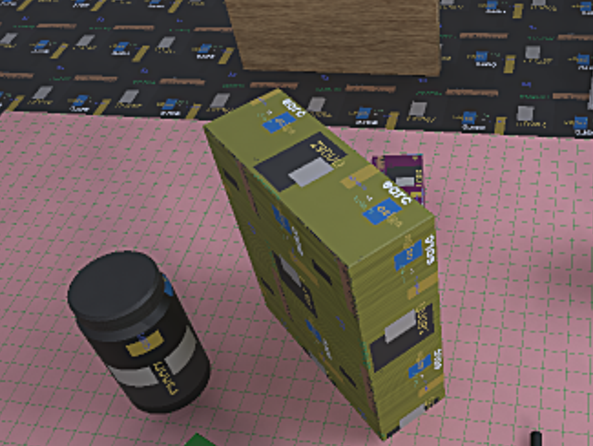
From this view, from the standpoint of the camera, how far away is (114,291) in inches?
18.35

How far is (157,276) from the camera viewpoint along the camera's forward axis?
470 mm

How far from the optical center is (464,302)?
21.68 inches

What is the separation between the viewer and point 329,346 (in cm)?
47.0

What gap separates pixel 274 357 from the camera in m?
0.548

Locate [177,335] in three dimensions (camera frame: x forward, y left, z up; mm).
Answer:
(490, 79, -76)

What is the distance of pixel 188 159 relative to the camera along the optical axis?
0.744 meters

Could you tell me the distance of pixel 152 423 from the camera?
52.7 centimetres

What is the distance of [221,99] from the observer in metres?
1.997

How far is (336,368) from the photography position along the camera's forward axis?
484 millimetres
